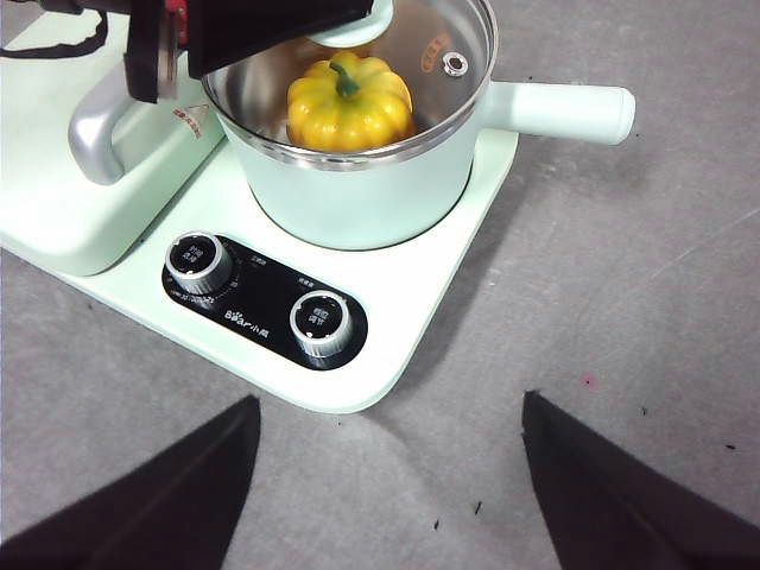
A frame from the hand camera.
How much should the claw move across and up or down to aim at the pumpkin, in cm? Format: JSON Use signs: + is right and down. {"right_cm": -2.5, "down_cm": -5.6}
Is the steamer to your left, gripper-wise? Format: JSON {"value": true}
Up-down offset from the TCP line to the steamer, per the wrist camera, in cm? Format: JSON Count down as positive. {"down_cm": -1.7}
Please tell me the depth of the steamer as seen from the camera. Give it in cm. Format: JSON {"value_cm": 27.7}
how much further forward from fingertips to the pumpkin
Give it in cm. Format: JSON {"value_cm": 23.4}
